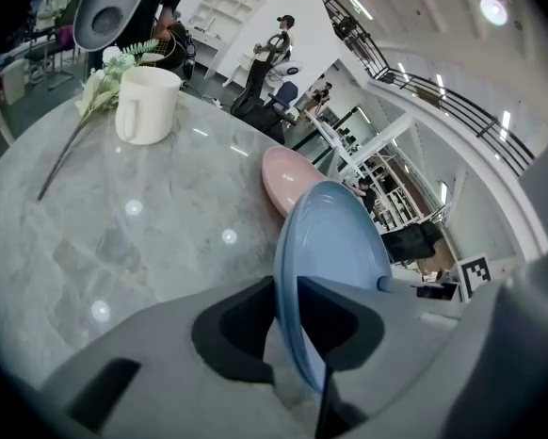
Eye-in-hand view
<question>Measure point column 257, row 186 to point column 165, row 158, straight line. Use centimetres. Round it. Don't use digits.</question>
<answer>Seventeen centimetres.</answer>
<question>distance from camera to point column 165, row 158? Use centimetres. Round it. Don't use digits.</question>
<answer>Eighteen centimetres.</answer>
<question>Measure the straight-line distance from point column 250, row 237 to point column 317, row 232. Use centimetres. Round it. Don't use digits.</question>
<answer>Eleven centimetres.</answer>
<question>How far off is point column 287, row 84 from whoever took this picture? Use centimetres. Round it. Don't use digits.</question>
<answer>Two hundred twenty-five centimetres.</answer>
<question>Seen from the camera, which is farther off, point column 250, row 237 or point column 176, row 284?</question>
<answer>Point column 250, row 237.</answer>
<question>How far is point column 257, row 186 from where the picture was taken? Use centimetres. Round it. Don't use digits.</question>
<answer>Twenty-seven centimetres.</answer>
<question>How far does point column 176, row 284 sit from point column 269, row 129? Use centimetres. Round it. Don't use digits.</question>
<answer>One hundred twenty-nine centimetres.</answer>
